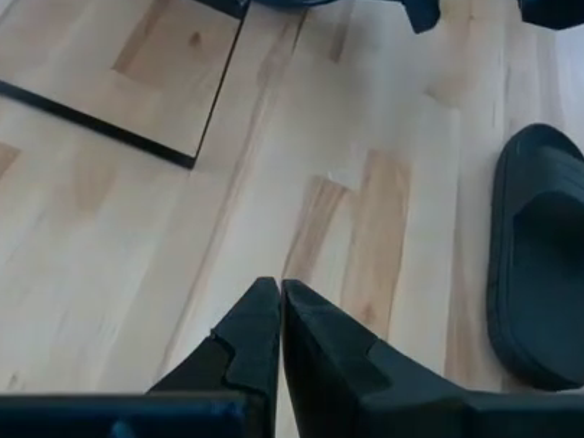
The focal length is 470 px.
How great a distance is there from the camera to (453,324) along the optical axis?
349 millimetres

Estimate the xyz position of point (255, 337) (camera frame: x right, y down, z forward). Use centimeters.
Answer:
(-0.6, 1.9, 7.4)

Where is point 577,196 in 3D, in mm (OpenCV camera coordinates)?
(215, -17, 379)

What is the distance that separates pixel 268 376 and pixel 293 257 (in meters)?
0.262

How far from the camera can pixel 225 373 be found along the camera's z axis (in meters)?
0.062

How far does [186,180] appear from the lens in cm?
31.8

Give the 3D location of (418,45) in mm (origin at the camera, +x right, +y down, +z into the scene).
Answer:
(116, -162, 449)

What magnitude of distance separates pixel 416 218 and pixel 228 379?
1.081 ft

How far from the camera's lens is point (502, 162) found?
422 millimetres

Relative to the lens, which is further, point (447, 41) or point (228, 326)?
point (447, 41)

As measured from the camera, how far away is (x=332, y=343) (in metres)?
0.073

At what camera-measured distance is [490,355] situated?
351mm

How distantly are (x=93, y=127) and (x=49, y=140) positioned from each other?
0.098 feet

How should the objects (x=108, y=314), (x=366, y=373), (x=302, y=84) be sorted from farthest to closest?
(x=302, y=84)
(x=108, y=314)
(x=366, y=373)

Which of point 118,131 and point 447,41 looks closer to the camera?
point 118,131

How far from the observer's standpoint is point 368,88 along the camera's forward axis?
0.408m

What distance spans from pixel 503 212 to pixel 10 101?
14.85 inches

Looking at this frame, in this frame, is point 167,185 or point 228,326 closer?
point 228,326

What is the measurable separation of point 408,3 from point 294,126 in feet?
0.386

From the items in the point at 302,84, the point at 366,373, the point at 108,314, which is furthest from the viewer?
the point at 302,84

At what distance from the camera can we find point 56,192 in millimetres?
283

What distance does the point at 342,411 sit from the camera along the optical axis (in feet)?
0.213

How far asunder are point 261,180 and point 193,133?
60 millimetres
